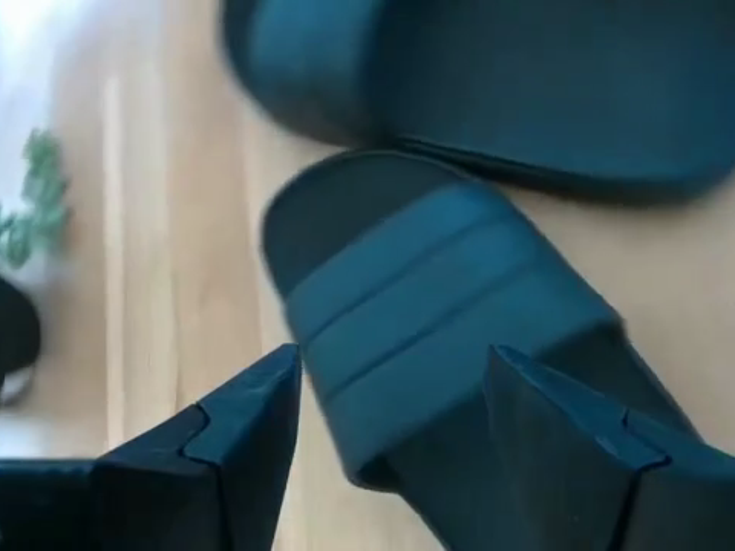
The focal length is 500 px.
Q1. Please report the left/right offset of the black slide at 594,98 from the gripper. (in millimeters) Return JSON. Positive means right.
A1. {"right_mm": 82}

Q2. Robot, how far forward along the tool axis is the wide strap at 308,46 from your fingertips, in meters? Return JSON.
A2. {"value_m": 0.120}

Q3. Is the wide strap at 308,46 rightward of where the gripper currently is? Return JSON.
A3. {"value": false}

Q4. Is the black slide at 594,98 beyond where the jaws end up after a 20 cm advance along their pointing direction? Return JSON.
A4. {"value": false}

